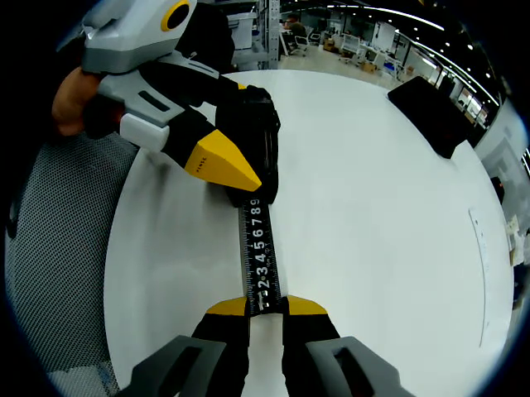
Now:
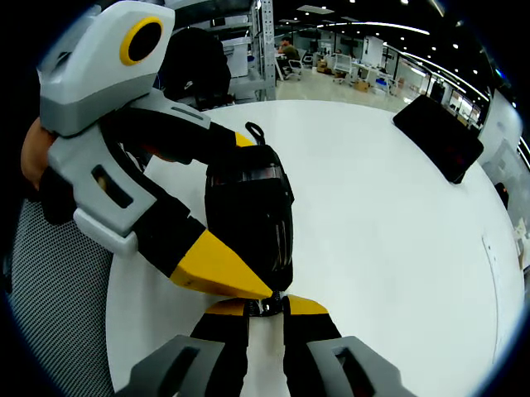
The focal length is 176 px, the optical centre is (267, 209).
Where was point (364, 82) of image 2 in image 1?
[371, 64]
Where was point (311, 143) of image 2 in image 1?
[306, 105]
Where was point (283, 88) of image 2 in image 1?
[287, 63]
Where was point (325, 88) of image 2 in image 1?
[330, 65]
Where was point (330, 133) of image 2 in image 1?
[324, 99]
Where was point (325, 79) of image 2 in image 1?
[331, 57]
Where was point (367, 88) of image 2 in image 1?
[373, 70]
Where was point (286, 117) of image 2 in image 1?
[285, 83]
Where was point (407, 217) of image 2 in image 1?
[389, 171]
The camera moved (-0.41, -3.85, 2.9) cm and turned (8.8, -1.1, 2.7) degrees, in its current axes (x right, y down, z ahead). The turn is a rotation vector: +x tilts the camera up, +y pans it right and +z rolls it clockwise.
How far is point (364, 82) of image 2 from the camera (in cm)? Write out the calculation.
Match in image 1: (371, 64)
Lens distortion: too large to triangulate
Depth ≈ 252.1 cm
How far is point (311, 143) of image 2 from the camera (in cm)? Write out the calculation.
Match in image 1: (306, 105)
Lens distortion: too large to triangulate
Depth ≈ 25.4 cm
